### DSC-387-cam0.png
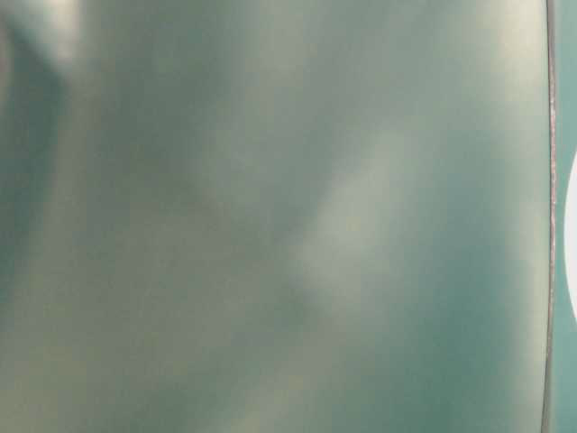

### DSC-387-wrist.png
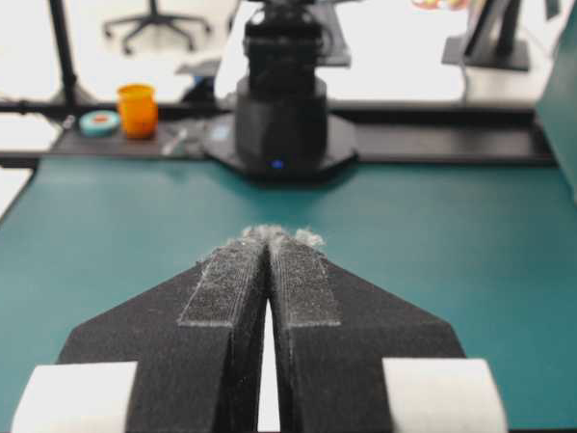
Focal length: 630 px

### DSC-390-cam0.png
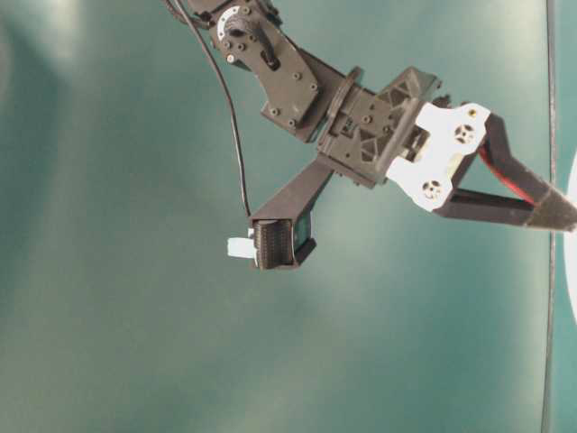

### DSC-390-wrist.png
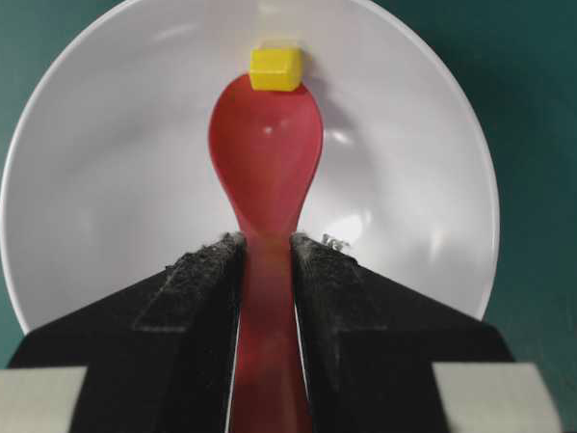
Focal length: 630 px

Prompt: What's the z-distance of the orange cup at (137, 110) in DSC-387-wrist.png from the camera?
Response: The orange cup at (137, 110) in DSC-387-wrist.png sits about 0.91 m away.

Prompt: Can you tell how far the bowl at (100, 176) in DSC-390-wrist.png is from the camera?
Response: Roughly 0.23 m.

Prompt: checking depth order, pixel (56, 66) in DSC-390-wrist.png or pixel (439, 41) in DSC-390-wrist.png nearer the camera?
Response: Pixel (56, 66) in DSC-390-wrist.png is closer to the camera.

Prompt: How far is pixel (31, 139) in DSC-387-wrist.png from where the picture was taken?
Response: Roughly 0.92 m.

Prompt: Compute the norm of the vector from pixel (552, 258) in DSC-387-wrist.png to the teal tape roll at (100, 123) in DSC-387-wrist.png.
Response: It comes to 0.66 m.

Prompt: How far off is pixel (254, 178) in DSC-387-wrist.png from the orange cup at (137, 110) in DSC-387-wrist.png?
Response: That's roughly 0.23 m.

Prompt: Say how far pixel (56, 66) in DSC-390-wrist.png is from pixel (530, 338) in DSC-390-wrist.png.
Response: About 0.20 m apart.

